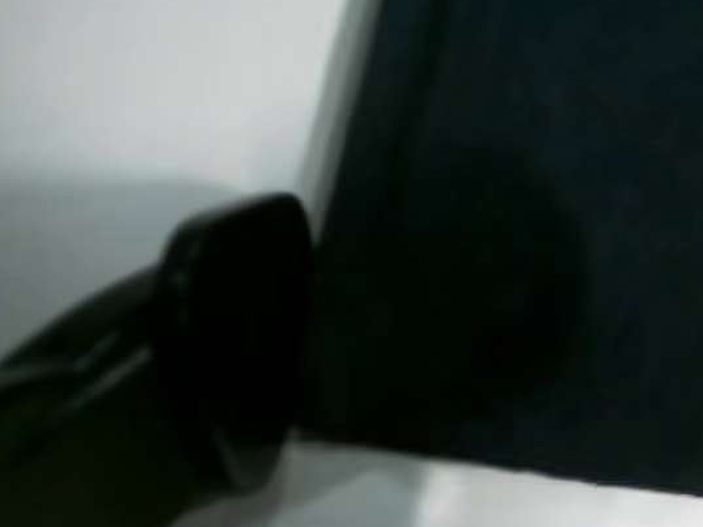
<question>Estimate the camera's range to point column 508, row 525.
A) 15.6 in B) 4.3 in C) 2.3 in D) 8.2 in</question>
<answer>B</answer>
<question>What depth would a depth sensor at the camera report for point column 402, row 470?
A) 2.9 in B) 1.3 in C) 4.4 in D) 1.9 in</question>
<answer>C</answer>
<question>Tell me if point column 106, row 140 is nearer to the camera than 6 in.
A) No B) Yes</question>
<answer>B</answer>
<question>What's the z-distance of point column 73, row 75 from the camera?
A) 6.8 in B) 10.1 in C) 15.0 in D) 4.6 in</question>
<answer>D</answer>
